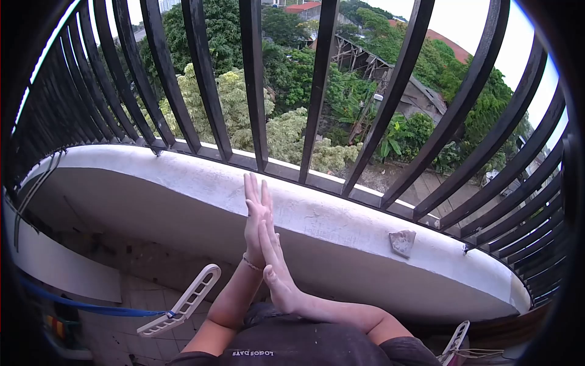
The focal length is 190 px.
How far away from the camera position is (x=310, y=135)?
0.336m

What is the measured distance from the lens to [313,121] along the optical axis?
1.011 feet

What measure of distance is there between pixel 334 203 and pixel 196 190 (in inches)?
16.48

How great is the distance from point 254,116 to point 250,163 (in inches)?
7.32

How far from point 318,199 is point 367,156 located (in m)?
0.243

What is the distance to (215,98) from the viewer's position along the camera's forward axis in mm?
348

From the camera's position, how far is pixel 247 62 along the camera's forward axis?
24.5cm

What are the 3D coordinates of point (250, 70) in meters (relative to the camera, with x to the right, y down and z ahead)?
(-0.063, -0.180, 0.256)

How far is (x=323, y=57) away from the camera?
0.206 meters

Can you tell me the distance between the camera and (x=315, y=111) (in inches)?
11.31

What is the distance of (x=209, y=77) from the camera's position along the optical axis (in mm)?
302

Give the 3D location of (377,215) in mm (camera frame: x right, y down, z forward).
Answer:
(265, 98, 517)

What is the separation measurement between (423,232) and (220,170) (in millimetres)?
700

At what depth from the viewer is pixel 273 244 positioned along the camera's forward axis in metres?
0.302

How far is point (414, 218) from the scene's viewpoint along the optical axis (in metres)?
0.428

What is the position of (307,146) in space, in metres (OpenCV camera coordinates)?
(0.034, -0.070, 0.363)

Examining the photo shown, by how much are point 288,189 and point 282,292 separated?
13.13 inches
